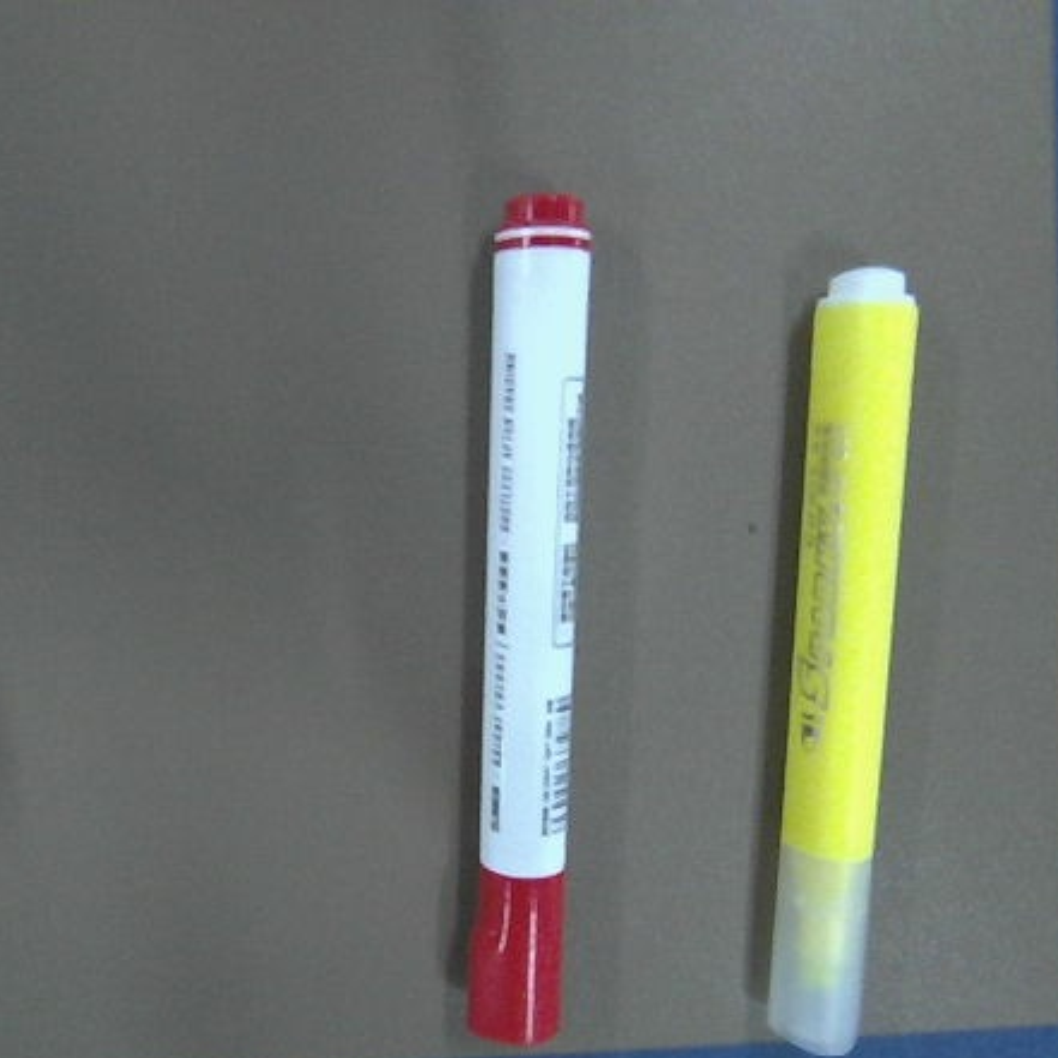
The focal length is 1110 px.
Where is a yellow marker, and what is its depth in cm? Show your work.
Location: (869, 317)
Edges: (806, 1048), (870, 269)
Size in the image = sqrt((870 - 806)^2 + (1048 - 269)^2) = 782 px
Real size: about 13.3 cm
Distance from the camera = focal length * real size / size in the image = 1110 * 13.3 / 782 = 18.9 cm
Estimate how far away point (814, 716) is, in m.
0.189
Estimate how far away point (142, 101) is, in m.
0.190
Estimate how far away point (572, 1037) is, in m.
0.209
